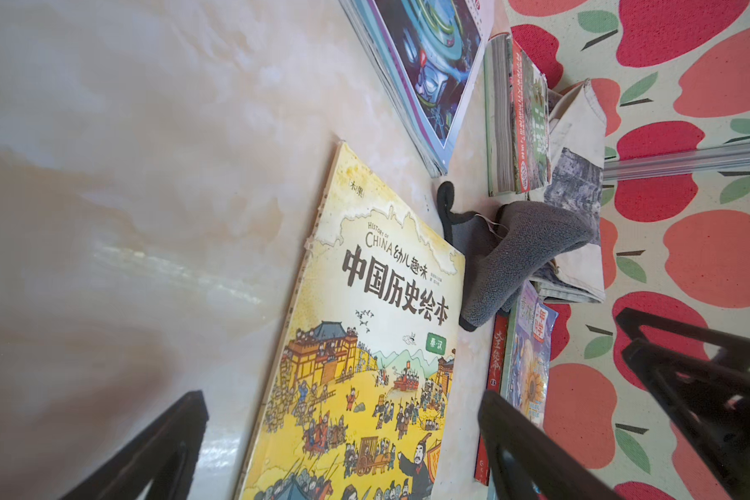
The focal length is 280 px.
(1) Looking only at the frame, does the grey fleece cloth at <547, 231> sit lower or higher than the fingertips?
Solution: Higher
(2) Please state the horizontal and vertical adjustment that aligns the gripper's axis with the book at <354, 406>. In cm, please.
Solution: 0.7 centimetres to the right and 7.3 centimetres down
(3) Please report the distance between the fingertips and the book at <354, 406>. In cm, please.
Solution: 8.8 centimetres
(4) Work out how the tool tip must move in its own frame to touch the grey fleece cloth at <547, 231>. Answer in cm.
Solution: 19.5 centimetres to the right, 2.3 centimetres down and 18.1 centimetres forward
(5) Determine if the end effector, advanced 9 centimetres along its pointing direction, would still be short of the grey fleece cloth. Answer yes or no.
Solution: Yes
